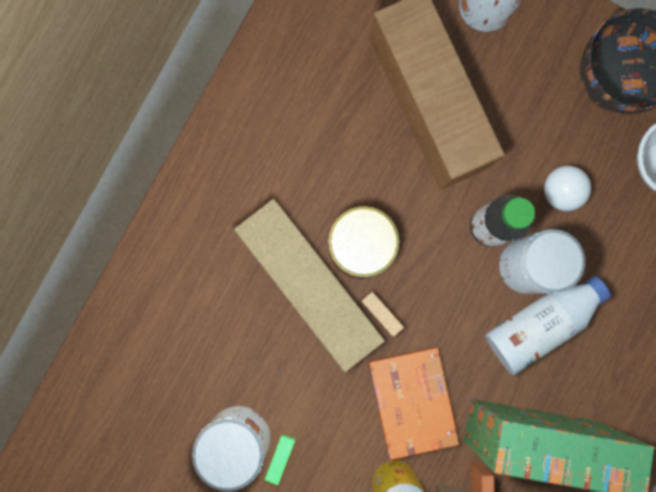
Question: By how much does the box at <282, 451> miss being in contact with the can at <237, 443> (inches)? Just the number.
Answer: 0.4

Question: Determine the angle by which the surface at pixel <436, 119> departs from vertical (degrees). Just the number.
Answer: 90

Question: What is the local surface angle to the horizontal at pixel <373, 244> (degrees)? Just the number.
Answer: 0

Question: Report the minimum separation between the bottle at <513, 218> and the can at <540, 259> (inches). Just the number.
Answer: 0.2

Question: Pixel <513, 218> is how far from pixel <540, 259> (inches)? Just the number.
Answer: 2.4

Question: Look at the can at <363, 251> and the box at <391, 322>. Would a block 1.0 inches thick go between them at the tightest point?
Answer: No

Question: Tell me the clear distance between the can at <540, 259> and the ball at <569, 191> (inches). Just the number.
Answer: 1.5

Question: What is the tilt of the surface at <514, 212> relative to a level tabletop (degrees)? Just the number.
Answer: 1

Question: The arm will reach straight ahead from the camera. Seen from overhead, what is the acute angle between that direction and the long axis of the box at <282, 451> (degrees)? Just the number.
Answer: 22

